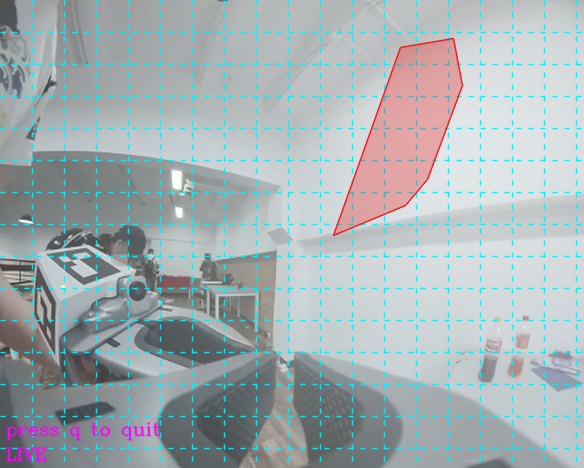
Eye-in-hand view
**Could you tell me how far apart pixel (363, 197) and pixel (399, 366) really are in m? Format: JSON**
{"result_m": 1.5}

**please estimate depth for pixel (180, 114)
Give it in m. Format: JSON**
{"result_m": 1.9}

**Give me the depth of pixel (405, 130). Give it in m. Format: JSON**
{"result_m": 1.3}

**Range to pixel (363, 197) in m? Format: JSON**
{"result_m": 1.6}

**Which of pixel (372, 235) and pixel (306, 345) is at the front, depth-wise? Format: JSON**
{"result": "pixel (372, 235)"}

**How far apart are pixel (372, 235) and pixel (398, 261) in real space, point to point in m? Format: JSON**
{"result_m": 0.3}

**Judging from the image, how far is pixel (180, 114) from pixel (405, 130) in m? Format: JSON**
{"result_m": 2.4}

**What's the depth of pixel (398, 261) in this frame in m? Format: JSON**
{"result_m": 1.4}

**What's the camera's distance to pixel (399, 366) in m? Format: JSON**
{"result_m": 1.1}

